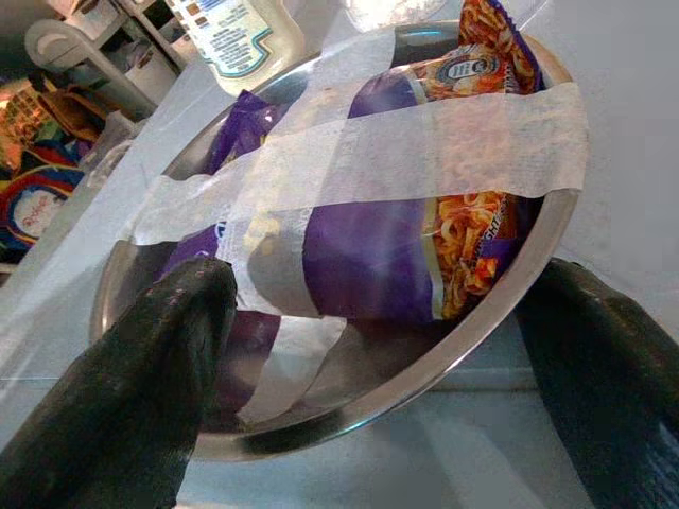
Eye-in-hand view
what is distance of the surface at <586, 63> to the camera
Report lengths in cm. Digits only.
14.5
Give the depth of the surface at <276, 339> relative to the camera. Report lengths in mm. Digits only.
124
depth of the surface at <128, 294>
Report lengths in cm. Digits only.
16.5
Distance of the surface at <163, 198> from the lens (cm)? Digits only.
17.9
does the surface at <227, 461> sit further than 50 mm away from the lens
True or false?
True
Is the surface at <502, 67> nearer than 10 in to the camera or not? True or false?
True
